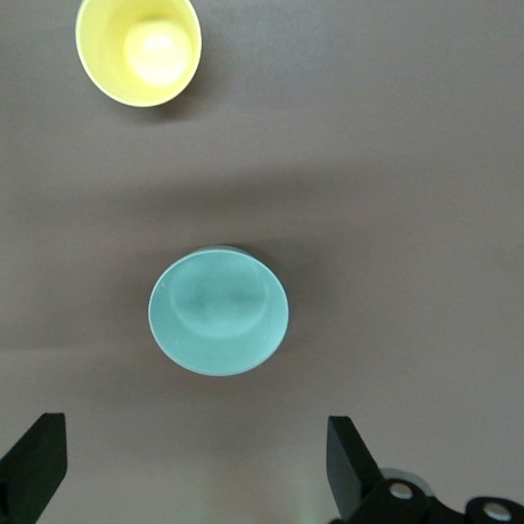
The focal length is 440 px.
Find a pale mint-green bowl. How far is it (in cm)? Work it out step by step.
Location: (219, 308)
Edge pixels: (148, 311), (287, 311)
Size in the image = 287 − 148 = 139 px
True size ≈ 12.5 cm
Distance = focal length × true size ÷ size in the image = 440 × 12.5 ÷ 139 = 39.6 cm
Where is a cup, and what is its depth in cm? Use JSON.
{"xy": [138, 29], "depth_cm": 32.8}
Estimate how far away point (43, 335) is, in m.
0.437
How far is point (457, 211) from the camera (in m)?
0.390
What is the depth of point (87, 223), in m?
0.395
